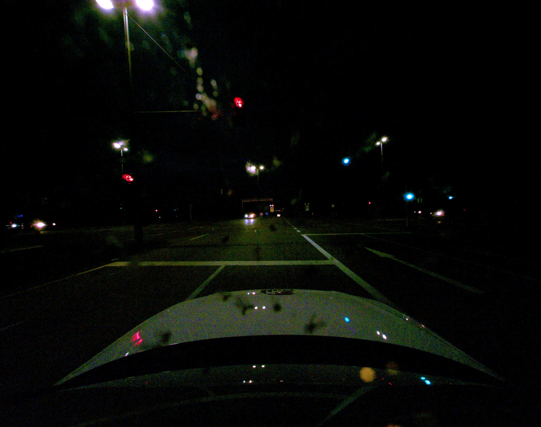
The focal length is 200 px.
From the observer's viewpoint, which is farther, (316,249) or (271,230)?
(271,230)

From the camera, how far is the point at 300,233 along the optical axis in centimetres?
1417

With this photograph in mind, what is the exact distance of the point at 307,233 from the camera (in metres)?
14.1

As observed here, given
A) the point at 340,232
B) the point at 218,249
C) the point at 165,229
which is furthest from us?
the point at 165,229

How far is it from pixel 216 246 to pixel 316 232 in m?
7.51

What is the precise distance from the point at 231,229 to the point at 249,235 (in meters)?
5.94

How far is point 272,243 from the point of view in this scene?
10.1m

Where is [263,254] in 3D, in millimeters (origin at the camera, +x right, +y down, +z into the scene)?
(-383, 1543, 7455)

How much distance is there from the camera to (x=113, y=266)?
6081 millimetres

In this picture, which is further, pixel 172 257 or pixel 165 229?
pixel 165 229

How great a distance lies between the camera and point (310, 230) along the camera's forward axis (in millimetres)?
16441

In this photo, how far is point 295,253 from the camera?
24.7 feet

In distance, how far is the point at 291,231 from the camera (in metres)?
15.6

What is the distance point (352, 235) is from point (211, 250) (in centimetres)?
875

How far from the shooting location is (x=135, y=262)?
6.53 meters

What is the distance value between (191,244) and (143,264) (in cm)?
406

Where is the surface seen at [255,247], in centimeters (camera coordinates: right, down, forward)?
(-82, 153, 896)

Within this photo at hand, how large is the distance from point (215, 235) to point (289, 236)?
5189 mm

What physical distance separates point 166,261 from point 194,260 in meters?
0.85

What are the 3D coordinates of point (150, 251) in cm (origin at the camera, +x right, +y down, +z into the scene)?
(-509, 161, 831)

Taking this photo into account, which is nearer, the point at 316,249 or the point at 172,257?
the point at 172,257

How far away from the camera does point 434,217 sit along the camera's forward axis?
1085 inches

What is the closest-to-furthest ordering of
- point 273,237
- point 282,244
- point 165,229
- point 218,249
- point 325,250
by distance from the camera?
point 325,250 → point 218,249 → point 282,244 → point 273,237 → point 165,229
